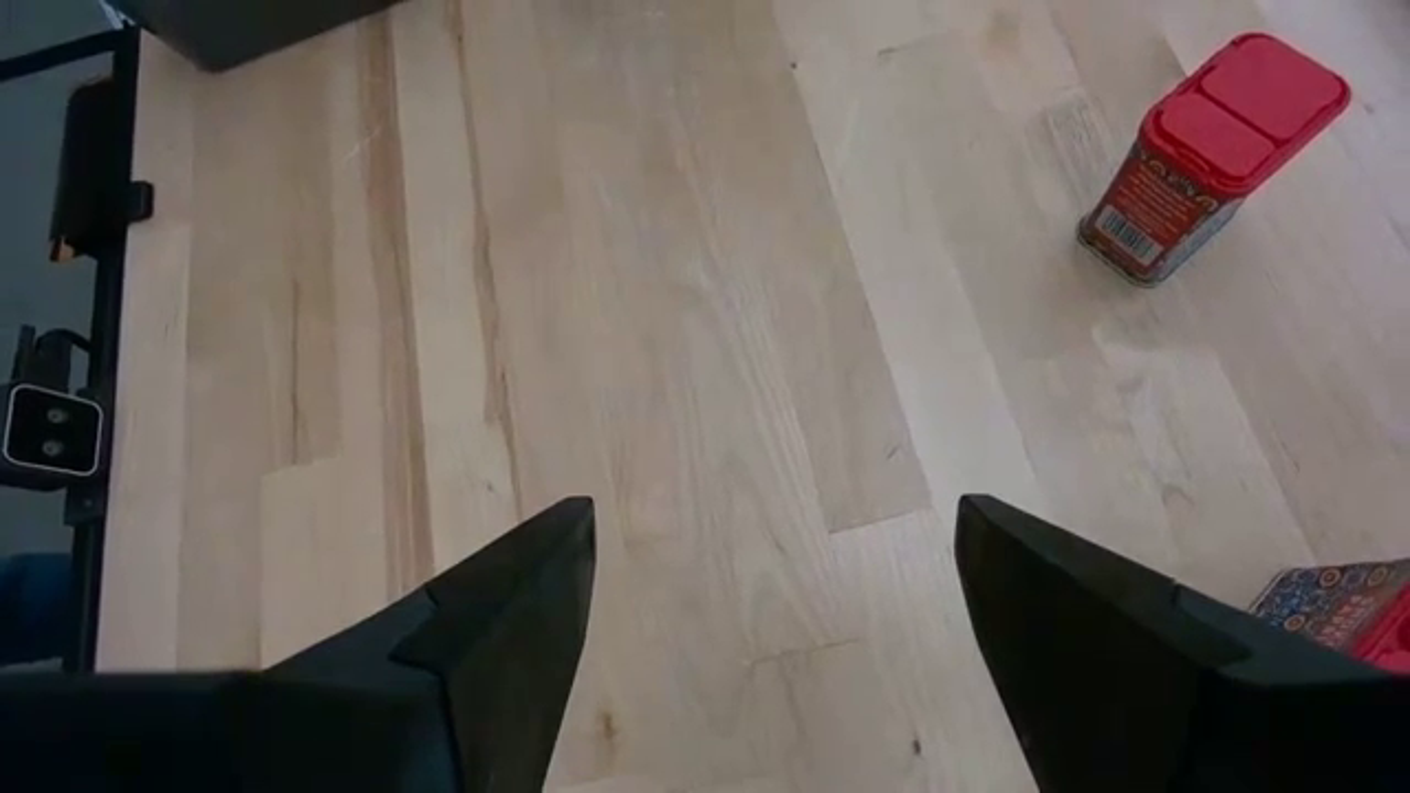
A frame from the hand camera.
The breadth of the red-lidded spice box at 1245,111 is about 4.7 centimetres.
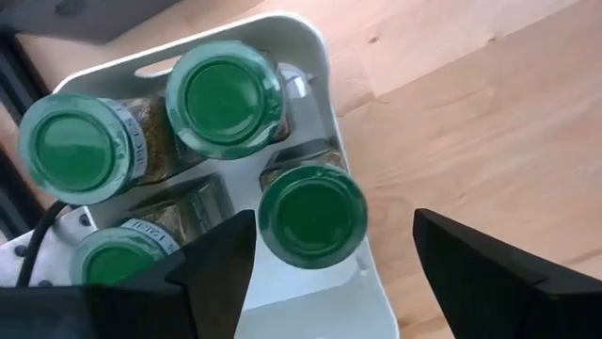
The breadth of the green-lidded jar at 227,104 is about 4.3 centimetres.
